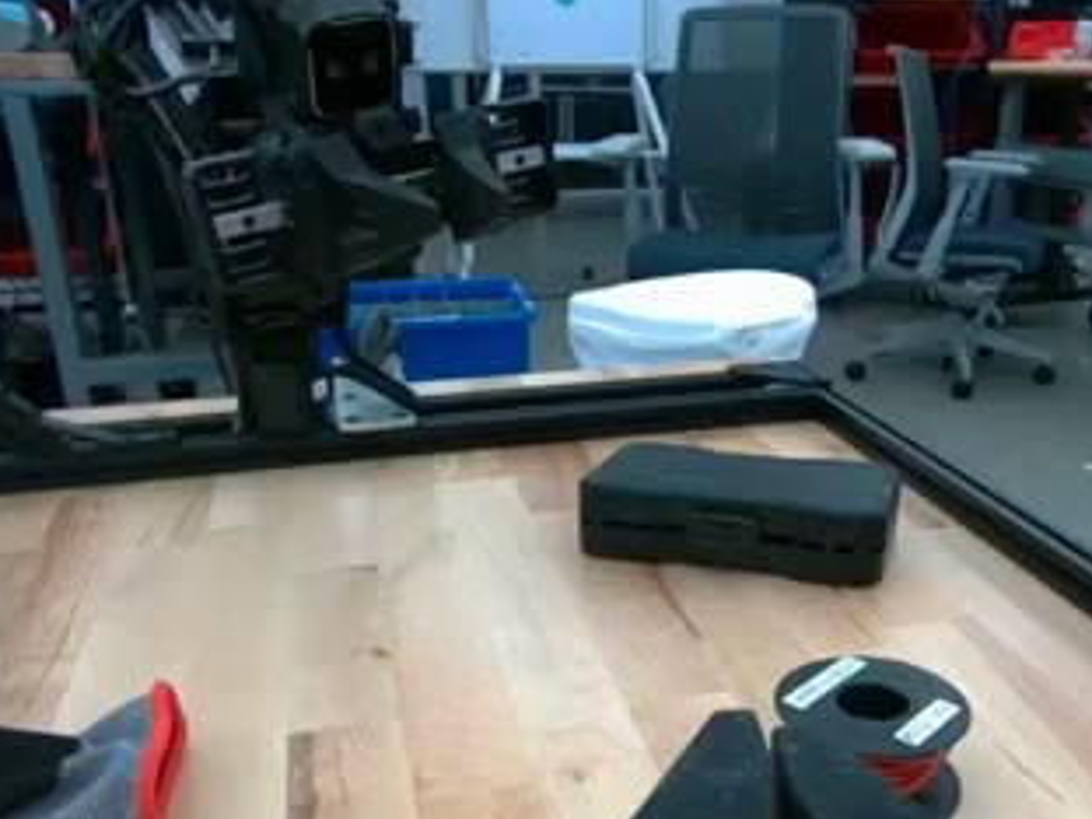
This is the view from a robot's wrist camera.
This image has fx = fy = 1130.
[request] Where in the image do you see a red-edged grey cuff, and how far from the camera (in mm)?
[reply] (85,796), 376 mm
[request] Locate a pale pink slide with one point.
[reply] No pale pink slide in this image.
